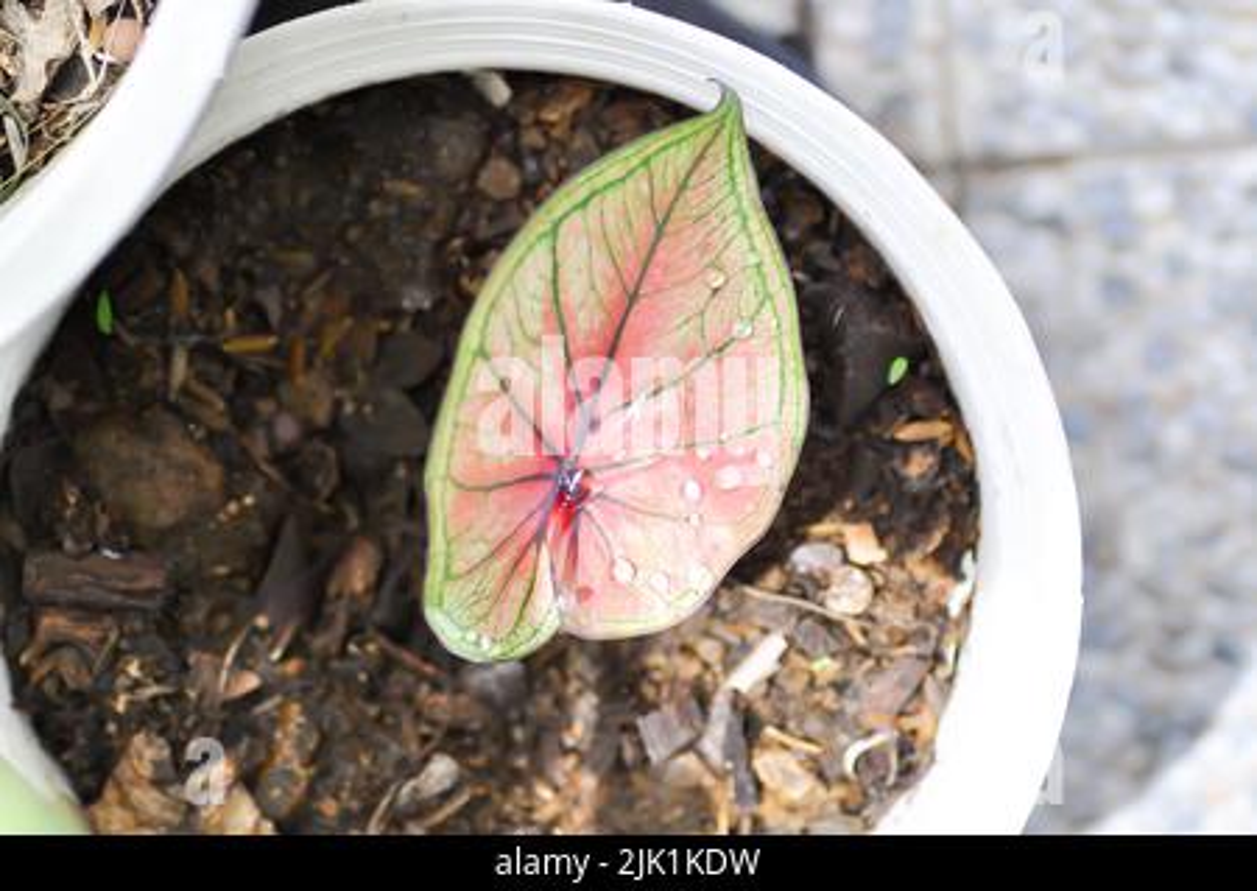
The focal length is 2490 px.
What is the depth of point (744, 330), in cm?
39.2
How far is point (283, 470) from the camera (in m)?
0.456
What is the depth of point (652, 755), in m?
0.463
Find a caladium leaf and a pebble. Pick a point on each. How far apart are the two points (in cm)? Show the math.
Caladium leaf: at (615, 400), depth ≈ 40.2 cm
Pebble: at (152, 470), depth ≈ 44.7 cm
Offset in the image plane ≈ 8.4 cm
Depth offset = 44.7 − 40.2 = 4.5 cm
Straight-line distance = √(offset in the image plane² + depth offset²) = √(8.4² + 4.5²) = 9.5 cm
